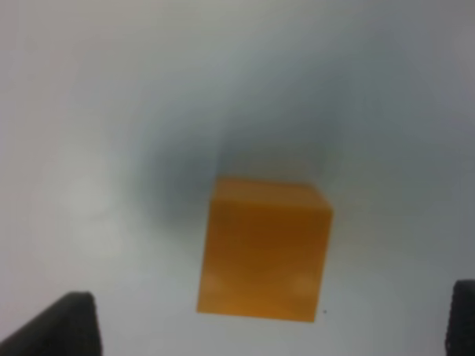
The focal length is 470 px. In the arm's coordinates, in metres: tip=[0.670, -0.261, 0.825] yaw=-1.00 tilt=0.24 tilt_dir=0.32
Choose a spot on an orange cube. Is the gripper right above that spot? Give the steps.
Orange cube: pixel (266, 250)
Going straight down, the gripper lands at: (257, 268)
Offset right in the picture ≈ 0.004 m
Offset up in the picture ≈ 0.006 m
Picture right, in the arm's axes = (cos(yaw), sin(yaw)) = (cos(-1.00), sin(-1.00)) = (0.540, -0.841)
Picture up, in the arm's axes = (-sin(yaw), cos(yaw)) = (0.841, 0.540)
Move = offset right · picture right + offset up · picture up = 0.004 · (0.540, -0.841) + 0.006 · (0.841, 0.540) = (0.007, 0.000) m
Target = tip + move = (0.670, -0.261) + (0.007, 0.000) = (0.677, -0.261) m
Length of the move = √(0.007² + 0.000²) = 0.007 m
Lined up (within 0.02 m)? 0.007 < 0.02, so yes
